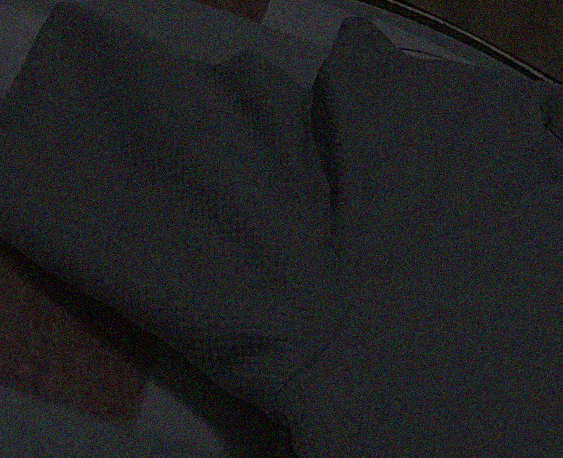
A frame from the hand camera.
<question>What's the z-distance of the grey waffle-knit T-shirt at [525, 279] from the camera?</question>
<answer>272 mm</answer>
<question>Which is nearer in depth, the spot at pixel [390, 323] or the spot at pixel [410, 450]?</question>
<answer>The spot at pixel [410, 450]</answer>
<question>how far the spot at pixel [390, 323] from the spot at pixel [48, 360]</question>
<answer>121 mm</answer>
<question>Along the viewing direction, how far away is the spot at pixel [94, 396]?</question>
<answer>188 mm</answer>
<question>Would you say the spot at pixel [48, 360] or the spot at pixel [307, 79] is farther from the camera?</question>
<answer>The spot at pixel [307, 79]</answer>
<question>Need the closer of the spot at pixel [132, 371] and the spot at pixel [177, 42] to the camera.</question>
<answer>The spot at pixel [132, 371]</answer>
